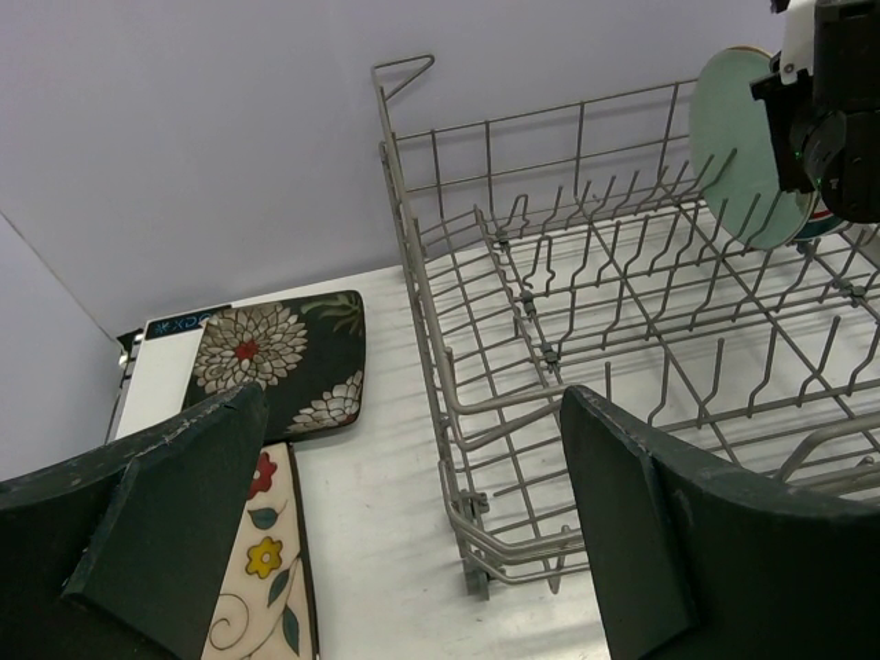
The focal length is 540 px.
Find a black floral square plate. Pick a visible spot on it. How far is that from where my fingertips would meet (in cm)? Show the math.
Where the fingertips would meet: pixel (410, 396), depth ~ 14.9 cm
Black floral square plate: pixel (300, 347), depth ~ 61.0 cm
Forward = object depth - fingertip depth = 61.0 - 14.9 = 46.1 cm
Right of the fingertips ~ -14.0 cm
Down from the fingertips ~ -0.3 cm
Straight-line distance = sqrt(forward**2 + right**2 + down**2) = sqrt(46.1**2 + (-14.0)**2 + (-0.3)**2) = 48.2 cm
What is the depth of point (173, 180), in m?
0.57
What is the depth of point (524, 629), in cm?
39.8
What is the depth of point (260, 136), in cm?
55.9
